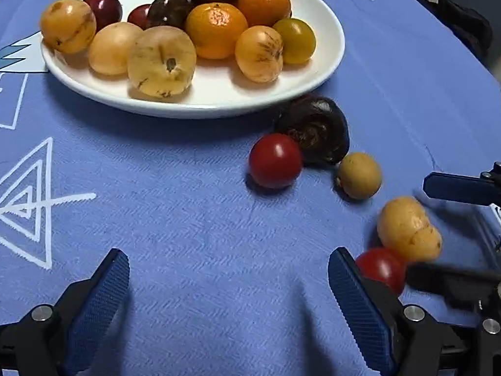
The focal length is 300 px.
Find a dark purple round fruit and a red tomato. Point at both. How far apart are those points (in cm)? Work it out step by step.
Dark purple round fruit: pixel (169, 10), depth ≈ 18.2 cm
Red tomato: pixel (275, 155), depth ≈ 15.6 cm
Gap in the image plane ≈ 12.1 cm
Depth gap = 18.2 - 15.6 = 2.6 cm
Straight-line distance = sqrt(gap in the image plane^2 + depth gap^2) = sqrt(12.1^2 + 2.6^2) = 12.4 cm
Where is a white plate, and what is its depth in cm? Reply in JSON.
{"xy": [218, 91], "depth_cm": 20.5}
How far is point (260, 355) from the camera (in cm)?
12.4
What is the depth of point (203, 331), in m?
0.128
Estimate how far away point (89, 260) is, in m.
0.139
